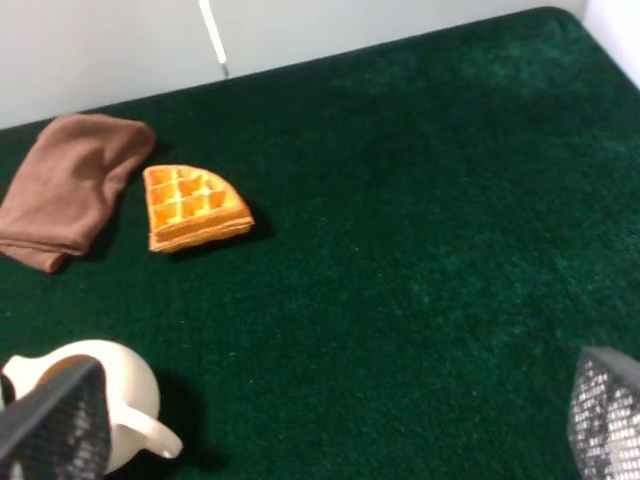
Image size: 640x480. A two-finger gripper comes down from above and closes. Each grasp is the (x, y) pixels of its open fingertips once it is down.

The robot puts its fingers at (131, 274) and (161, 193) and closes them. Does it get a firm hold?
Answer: No

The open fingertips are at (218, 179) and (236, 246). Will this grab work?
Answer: Yes

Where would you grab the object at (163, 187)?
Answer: [[145, 233], [244, 193]]

